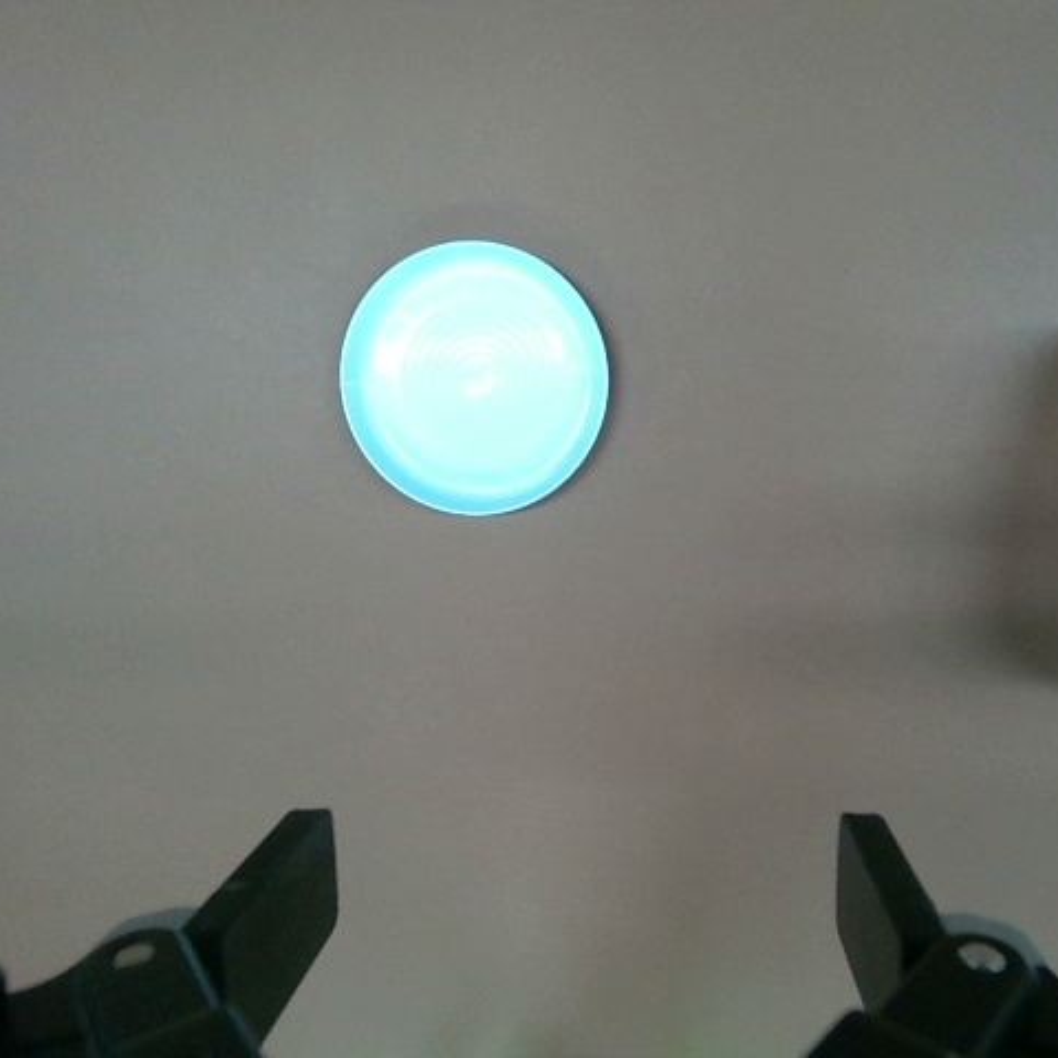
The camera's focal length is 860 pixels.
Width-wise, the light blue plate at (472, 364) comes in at 18.4 cm.
